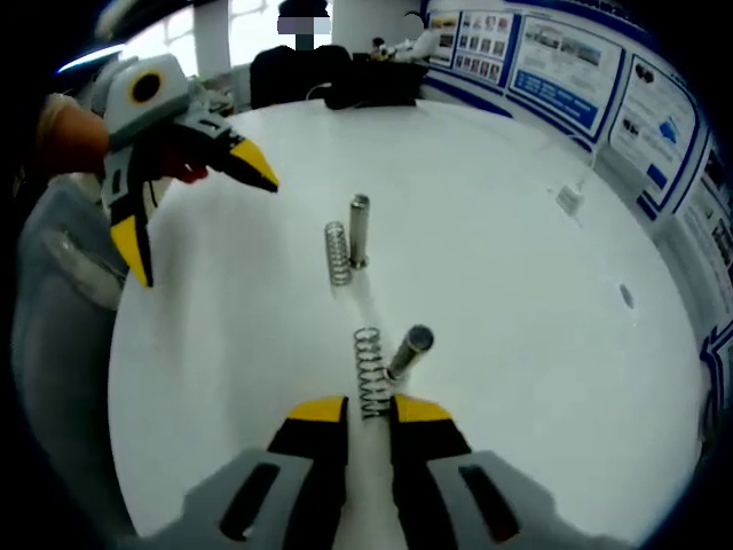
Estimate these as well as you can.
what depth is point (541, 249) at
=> Roughly 21.2 centimetres.
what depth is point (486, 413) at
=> Roughly 12.3 centimetres.
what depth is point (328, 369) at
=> Roughly 13.5 centimetres.
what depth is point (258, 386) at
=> Roughly 12.4 centimetres.
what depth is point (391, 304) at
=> Roughly 16.4 centimetres.
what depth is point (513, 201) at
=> Roughly 25.9 centimetres.
